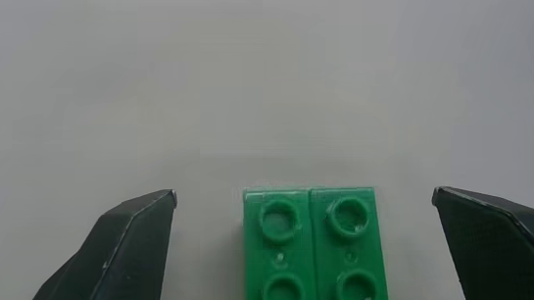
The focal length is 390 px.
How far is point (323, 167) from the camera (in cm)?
11.9
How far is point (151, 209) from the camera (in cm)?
8.3
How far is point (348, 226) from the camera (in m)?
0.09
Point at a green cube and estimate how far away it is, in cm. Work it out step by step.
Pixel: (314, 254)
Endpoints: (245, 262), (382, 258)
Apparent size = √((382 − 245)² + (262 − 258)²) = 137 px
True size ≈ 3.1 cm
Depth = focal length × true size / apparent size = 390 × 3.1 / 137 = 8.8 cm
